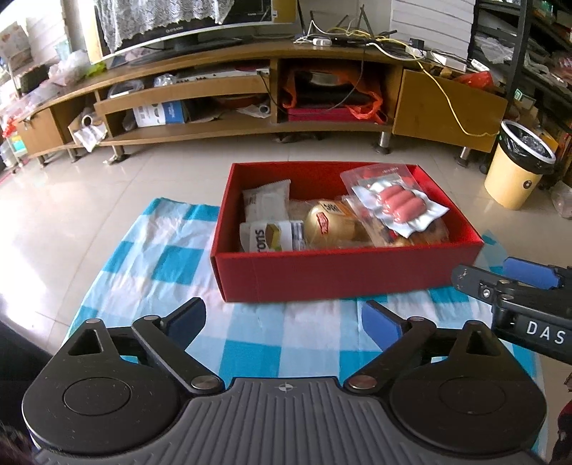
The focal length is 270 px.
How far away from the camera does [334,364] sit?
22.9cm

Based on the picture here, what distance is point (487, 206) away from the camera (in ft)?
2.501

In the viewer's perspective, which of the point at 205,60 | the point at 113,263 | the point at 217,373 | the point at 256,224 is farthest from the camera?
the point at 205,60

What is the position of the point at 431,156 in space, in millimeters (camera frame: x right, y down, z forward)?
(603, -356, 950)

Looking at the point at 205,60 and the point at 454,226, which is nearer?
the point at 454,226

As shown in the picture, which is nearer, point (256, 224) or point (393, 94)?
point (256, 224)

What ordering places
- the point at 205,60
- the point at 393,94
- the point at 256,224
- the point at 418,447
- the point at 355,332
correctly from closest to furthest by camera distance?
the point at 418,447
the point at 355,332
the point at 256,224
the point at 205,60
the point at 393,94

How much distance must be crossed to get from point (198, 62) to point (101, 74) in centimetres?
68.7

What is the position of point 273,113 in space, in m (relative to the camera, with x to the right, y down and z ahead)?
(-0.040, -0.429, 0.817)

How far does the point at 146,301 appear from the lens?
270 millimetres

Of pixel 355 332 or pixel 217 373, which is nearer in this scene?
pixel 217 373

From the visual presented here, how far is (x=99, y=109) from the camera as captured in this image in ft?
2.489

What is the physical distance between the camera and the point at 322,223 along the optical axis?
0.280 m

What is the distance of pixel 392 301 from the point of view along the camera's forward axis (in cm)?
27.2

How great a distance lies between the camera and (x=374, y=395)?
0.056 m

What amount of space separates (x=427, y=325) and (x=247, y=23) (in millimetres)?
1042

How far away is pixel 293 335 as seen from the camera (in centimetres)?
24.9

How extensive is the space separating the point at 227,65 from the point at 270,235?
2.463 ft

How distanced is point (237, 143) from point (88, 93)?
887 millimetres

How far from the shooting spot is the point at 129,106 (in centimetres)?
75.8

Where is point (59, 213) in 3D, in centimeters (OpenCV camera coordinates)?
(-92.2, -11.6, 79.8)

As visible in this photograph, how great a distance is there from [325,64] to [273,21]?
264 millimetres

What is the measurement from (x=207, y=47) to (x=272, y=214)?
86.3cm
